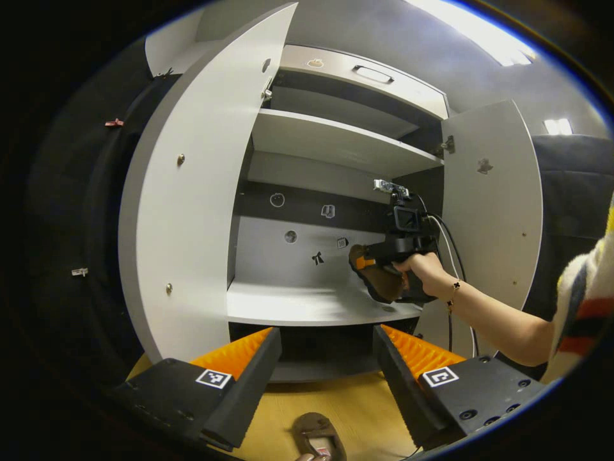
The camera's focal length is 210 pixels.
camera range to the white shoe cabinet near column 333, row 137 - 0.439 metres
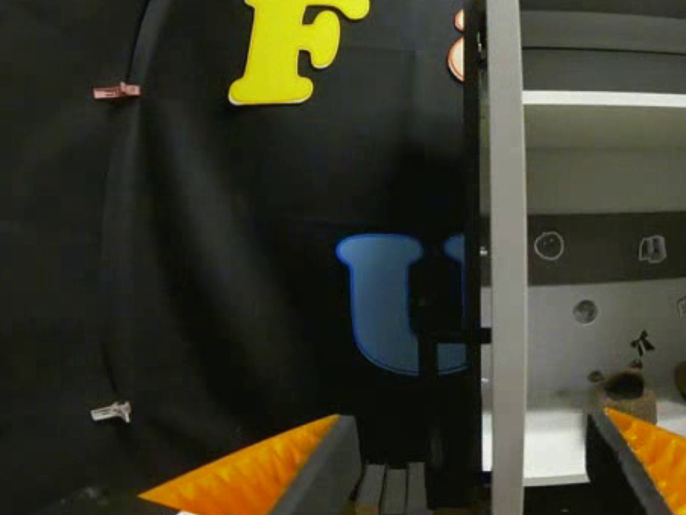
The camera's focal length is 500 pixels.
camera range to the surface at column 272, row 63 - 0.919 metres
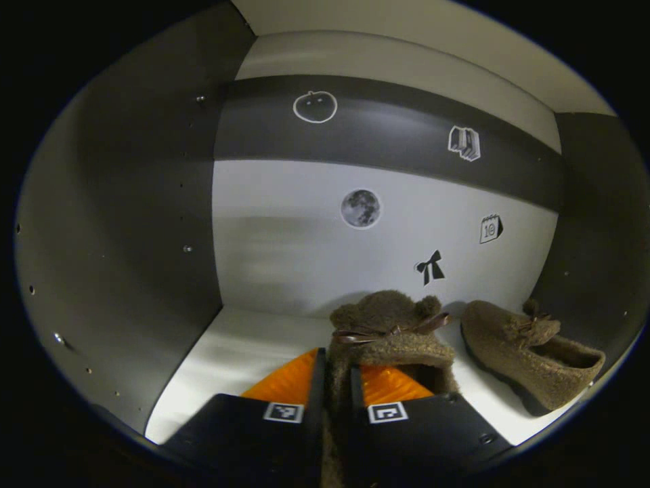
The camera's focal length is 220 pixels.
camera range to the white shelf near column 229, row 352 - 0.188 metres
